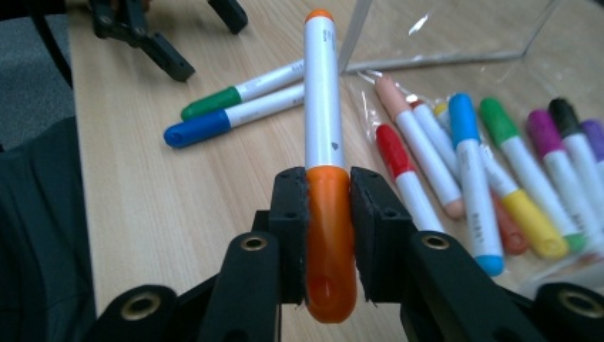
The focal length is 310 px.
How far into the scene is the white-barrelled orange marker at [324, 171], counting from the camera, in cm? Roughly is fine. 11 cm, roughly.
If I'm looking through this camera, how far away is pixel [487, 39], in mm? That's 335 mm.
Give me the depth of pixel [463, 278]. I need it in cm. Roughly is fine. I'd estimate 6 cm.
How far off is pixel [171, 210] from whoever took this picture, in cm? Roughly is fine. 20 cm.
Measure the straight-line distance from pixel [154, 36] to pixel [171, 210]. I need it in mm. Somewhere around 138 mm.
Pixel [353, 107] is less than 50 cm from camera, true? Yes.
